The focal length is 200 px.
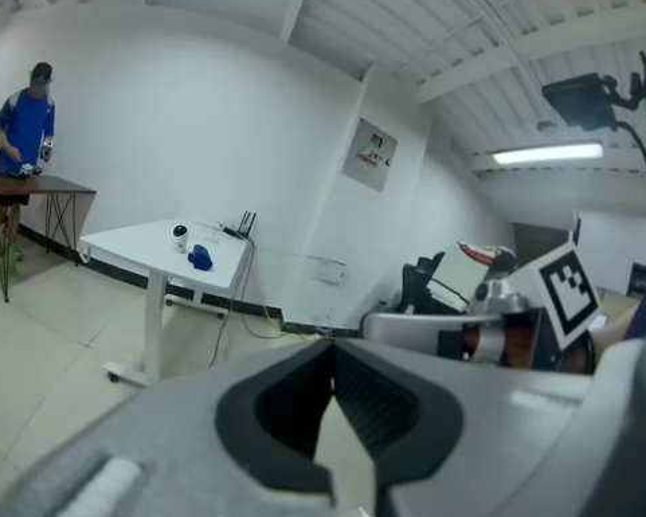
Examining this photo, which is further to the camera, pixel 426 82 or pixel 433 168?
pixel 433 168

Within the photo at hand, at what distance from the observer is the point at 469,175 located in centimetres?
255.7

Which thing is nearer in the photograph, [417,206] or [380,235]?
[380,235]

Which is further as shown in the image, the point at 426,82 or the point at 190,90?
the point at 426,82

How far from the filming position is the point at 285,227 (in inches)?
71.40

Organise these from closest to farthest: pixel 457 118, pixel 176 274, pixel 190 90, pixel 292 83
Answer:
pixel 176 274
pixel 190 90
pixel 292 83
pixel 457 118

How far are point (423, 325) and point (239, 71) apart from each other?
2.21 m

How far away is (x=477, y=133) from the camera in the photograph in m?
1.96

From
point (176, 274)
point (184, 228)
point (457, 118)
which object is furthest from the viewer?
point (457, 118)

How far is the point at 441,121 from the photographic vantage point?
2.07 m

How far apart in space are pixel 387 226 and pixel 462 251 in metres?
1.11

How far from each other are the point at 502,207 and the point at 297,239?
389.0 cm

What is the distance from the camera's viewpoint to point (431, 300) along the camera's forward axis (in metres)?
1.64

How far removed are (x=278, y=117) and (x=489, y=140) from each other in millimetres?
2668

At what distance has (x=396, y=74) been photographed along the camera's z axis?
154.8 centimetres

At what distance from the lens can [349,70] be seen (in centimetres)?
160.7

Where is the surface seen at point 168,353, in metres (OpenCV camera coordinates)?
(-0.947, 0.610, 1.020)

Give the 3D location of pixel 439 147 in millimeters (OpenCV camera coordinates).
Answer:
(1557, -1450, 2221)

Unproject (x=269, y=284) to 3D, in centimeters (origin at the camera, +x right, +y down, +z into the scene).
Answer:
(-51.3, 24.9, 190.0)

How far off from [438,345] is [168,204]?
6.461 feet

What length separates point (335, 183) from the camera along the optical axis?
64.92 inches

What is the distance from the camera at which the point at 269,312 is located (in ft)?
6.32

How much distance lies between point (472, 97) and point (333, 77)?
1491 mm
